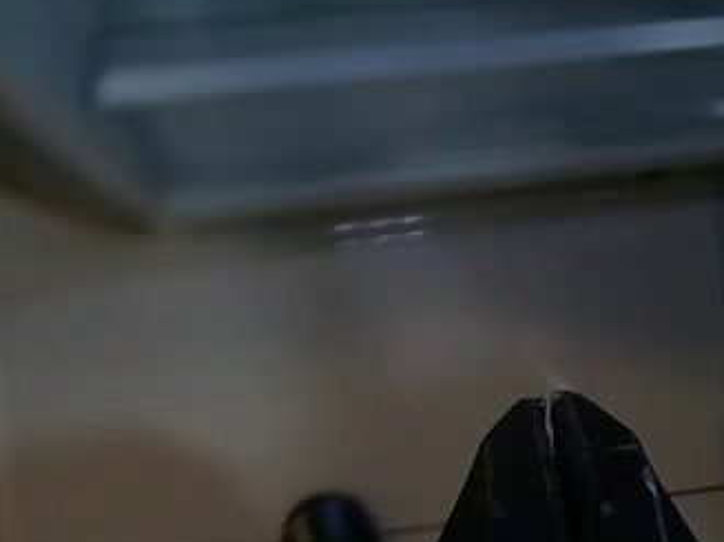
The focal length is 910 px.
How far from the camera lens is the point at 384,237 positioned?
2.033 ft

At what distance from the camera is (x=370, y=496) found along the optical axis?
612mm

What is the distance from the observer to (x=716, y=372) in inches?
24.35

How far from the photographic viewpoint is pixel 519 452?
0.088 meters

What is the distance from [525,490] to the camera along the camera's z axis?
0.270 ft

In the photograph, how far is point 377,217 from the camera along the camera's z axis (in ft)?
2.033

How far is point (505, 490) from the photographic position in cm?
8.2
